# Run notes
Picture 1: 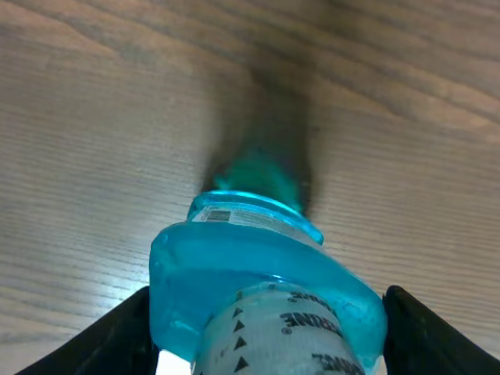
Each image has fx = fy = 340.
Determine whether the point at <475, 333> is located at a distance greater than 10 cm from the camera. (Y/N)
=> Y
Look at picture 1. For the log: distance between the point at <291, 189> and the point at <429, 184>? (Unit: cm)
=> 9.7
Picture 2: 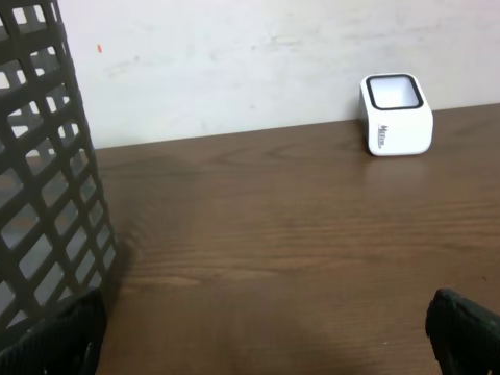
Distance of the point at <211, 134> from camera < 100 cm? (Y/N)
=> Y
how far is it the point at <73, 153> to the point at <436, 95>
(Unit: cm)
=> 58.2
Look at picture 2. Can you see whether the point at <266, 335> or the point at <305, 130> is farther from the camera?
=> point at <305, 130>
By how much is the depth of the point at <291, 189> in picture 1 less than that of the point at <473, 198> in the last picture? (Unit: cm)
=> 15.8
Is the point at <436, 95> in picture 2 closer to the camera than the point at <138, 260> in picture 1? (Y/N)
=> N
